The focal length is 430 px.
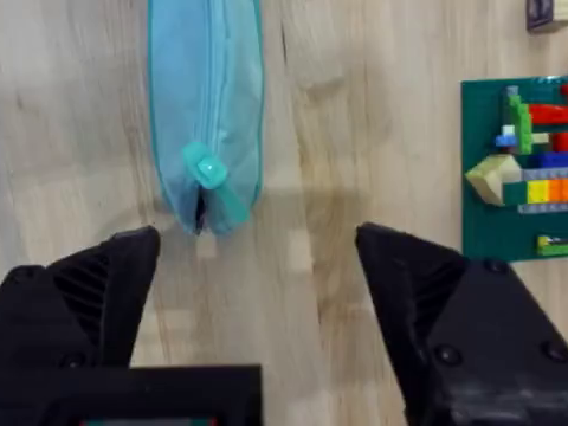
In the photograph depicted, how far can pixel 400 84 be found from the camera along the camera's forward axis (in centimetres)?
36.7

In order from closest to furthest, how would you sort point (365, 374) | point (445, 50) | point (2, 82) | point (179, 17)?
point (179, 17), point (2, 82), point (445, 50), point (365, 374)

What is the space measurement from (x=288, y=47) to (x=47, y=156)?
8.23 inches

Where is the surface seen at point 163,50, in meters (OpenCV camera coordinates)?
(-0.083, -0.113, 0.293)

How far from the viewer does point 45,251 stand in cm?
33.7

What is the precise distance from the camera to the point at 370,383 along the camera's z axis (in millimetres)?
398

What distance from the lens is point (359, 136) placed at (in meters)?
0.366

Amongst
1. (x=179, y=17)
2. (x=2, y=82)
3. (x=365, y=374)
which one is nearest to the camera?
(x=179, y=17)

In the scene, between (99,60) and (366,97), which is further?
(366,97)

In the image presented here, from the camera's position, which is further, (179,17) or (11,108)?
(11,108)

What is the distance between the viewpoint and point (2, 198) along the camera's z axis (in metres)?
0.326

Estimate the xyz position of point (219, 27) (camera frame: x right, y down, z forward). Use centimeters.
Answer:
(-3.8, -10.8, 24.8)

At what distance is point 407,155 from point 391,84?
0.200 feet

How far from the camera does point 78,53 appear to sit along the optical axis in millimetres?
321

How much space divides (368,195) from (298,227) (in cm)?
6.6

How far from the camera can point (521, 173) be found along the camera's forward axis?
35.5 centimetres

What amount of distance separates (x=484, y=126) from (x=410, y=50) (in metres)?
0.092

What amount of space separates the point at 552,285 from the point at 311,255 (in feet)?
0.747

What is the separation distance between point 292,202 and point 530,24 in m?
0.249

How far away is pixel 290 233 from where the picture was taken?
0.368 m

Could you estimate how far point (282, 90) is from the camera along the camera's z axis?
1.150 ft

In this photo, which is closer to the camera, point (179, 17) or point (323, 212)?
point (179, 17)

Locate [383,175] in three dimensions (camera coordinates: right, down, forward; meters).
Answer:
(0.085, -0.032, 0.375)
